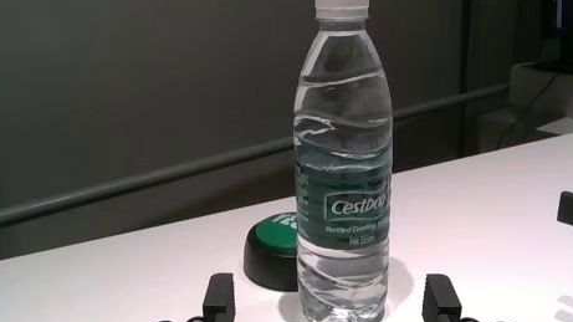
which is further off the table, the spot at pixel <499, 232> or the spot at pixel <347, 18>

spot at pixel <347, 18>

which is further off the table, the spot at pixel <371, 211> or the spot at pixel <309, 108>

spot at pixel <309, 108>

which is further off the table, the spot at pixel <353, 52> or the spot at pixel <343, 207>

spot at pixel <353, 52>

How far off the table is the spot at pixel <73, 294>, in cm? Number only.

0.0

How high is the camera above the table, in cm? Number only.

21.8

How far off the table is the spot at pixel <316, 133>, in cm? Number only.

13.9

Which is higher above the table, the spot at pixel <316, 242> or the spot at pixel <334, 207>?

spot at pixel <334, 207>

